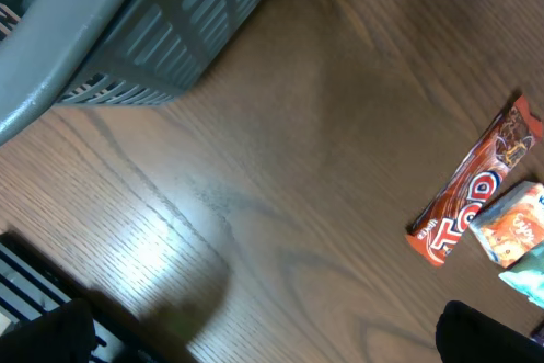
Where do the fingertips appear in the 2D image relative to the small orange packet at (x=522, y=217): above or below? Below.
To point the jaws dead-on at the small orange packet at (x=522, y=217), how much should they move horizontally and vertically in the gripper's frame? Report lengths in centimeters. Right by 24 centimeters, down by 9 centimeters.
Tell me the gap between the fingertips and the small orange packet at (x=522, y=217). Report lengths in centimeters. 34 centimeters.
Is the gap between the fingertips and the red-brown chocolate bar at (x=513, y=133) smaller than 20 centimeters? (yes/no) No.
